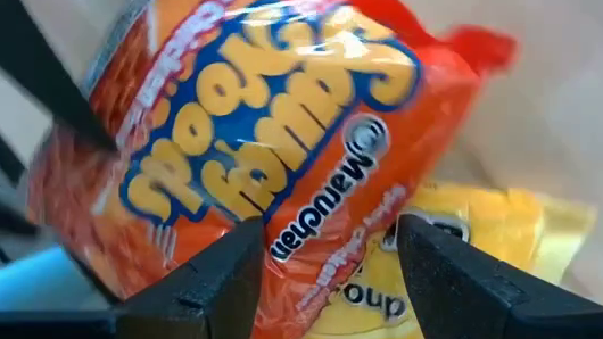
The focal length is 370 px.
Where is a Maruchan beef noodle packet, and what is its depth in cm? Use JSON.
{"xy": [280, 94], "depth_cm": 9.6}
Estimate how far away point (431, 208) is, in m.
0.112
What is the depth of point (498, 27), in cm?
10.9
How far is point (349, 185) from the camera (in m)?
0.096
